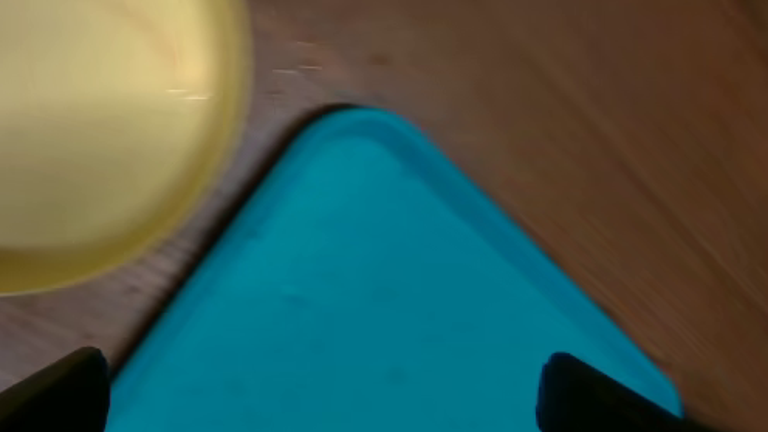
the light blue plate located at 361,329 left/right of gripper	right
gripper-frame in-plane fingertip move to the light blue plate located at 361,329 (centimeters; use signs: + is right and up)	(2, -13)
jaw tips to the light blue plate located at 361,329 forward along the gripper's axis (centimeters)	17
